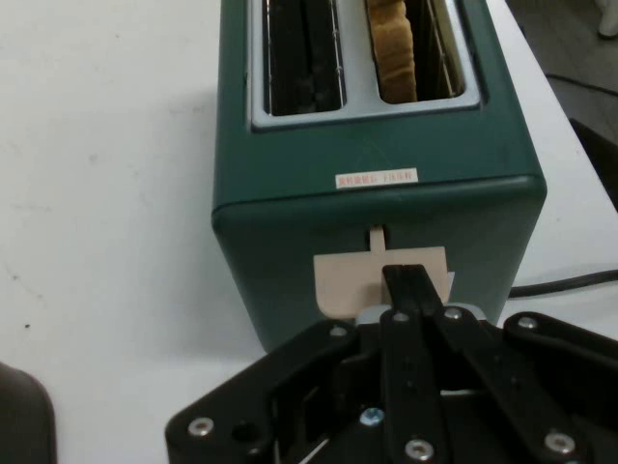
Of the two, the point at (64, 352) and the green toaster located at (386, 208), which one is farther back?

The point at (64, 352) is further.

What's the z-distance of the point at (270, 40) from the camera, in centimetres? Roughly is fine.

That's 28 centimetres.

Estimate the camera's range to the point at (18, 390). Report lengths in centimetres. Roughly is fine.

I'd estimate 32 centimetres.

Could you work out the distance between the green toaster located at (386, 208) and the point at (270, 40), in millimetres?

Roughly 117 millimetres.

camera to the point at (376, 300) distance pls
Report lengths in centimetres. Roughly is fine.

The depth is 21 centimetres.

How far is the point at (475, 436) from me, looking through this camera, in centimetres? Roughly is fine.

Depth: 11 centimetres.

